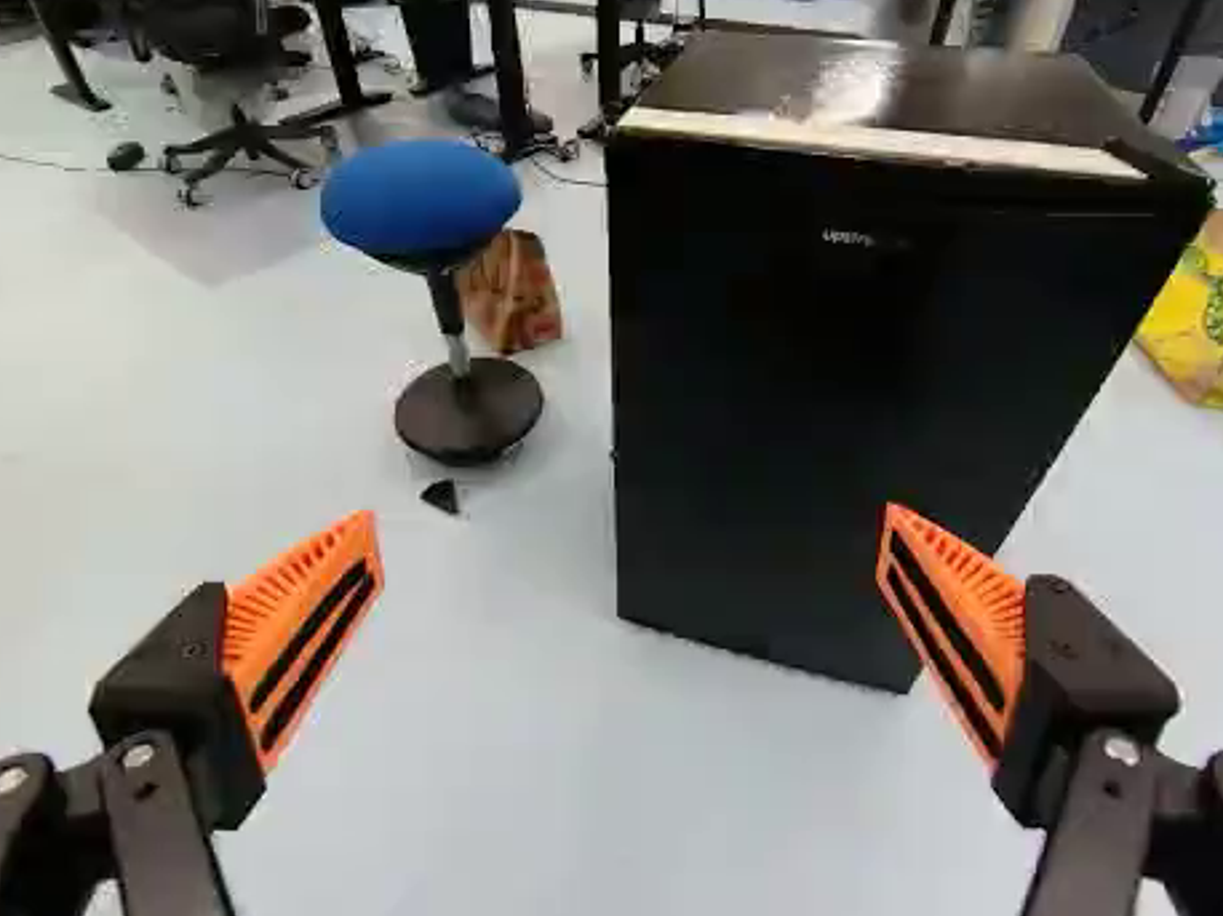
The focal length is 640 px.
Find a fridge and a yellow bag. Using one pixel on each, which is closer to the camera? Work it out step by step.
Fridge: at (866, 388), depth: about 63.0 cm
Yellow bag: at (1218, 313), depth: about 140.9 cm
Depths: 63.0 < 140.9
Closer: fridge
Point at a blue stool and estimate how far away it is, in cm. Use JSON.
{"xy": [420, 201], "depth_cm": 93.5}
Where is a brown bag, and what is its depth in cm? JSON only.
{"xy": [514, 292], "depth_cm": 148.3}
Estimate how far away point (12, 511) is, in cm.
124.2
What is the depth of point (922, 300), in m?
0.555
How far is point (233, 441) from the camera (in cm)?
138.7
